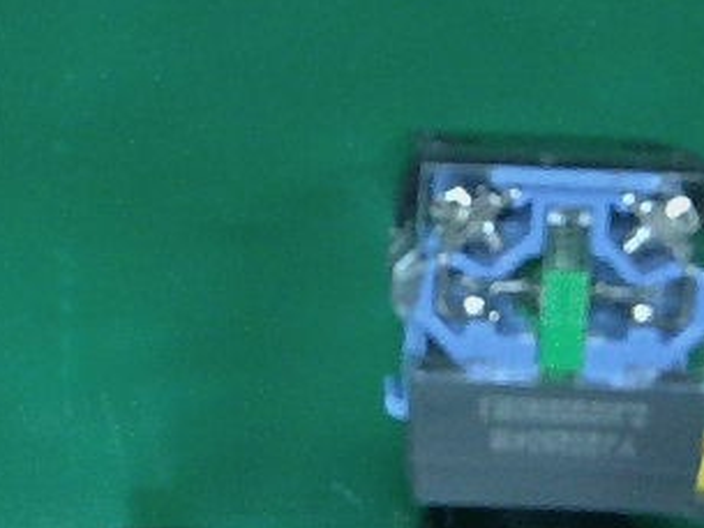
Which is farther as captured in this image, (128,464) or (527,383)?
(128,464)

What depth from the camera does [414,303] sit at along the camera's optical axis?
0.127 m

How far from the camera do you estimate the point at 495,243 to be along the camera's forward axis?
126 millimetres

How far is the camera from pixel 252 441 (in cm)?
14.4

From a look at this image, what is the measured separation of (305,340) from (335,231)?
1.5cm

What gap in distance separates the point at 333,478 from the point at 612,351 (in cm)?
4.2

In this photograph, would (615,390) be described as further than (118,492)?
No

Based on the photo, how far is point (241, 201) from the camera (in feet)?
0.444

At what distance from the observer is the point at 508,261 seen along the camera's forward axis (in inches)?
4.94

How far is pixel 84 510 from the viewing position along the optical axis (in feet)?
0.482

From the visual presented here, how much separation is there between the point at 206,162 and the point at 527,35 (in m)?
0.043

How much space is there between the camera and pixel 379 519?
14.7 cm

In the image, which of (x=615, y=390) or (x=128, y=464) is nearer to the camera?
(x=615, y=390)

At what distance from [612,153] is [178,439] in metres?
0.067

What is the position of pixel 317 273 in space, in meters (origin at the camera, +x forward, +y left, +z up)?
(0.138, 0.004, -0.001)

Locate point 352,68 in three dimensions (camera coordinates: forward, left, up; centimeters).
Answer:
(13.0, 0.0, 2.4)

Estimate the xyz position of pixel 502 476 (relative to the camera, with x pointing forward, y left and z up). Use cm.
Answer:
(12.7, -1.7, -2.5)

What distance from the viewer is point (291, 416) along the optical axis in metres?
0.143

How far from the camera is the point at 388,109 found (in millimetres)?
132

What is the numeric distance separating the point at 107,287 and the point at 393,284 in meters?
0.037
